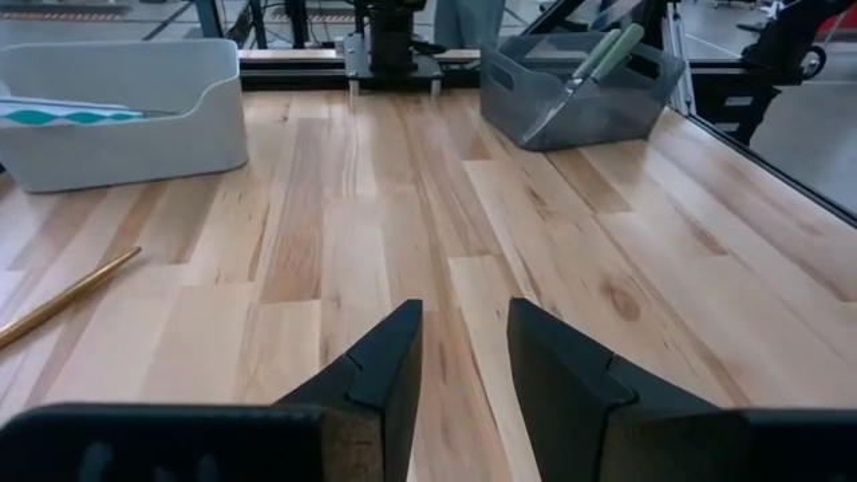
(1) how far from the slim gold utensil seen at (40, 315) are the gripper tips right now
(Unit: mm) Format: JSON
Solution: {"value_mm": 281}
